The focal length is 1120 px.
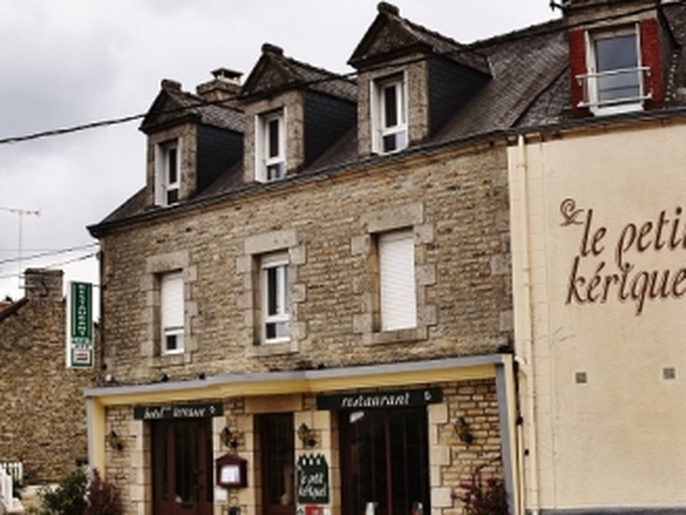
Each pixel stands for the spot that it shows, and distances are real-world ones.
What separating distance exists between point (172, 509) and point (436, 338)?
23.8 ft

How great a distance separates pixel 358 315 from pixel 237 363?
2.93 m

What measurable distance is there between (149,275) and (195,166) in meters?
2.33

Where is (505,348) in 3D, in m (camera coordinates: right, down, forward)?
(2.40, 1.35, 16.42)

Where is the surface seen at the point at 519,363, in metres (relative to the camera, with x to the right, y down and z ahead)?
(2.57, 1.53, 16.10)

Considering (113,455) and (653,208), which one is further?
(113,455)

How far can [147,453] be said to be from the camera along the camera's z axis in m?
22.0

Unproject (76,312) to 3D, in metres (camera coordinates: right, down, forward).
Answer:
(-5.38, 1.13, 22.84)

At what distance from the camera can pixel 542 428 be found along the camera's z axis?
15844mm

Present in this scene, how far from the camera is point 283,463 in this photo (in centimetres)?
1977

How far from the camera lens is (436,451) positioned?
672 inches

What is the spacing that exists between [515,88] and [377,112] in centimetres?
238

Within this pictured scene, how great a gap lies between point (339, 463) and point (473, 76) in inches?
282

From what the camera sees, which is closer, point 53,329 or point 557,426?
point 557,426

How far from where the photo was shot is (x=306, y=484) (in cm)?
1875

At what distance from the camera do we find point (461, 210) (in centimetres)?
1735

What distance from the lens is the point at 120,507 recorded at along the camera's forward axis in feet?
72.6

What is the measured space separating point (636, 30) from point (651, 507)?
23.1ft

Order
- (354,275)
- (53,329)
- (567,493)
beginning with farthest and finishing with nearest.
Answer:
1. (53,329)
2. (354,275)
3. (567,493)

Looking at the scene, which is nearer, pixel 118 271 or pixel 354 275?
pixel 354 275

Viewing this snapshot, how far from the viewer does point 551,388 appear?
15.9 m

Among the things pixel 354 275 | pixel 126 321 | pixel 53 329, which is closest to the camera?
pixel 354 275

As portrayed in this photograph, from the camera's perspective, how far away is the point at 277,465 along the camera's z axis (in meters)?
19.9
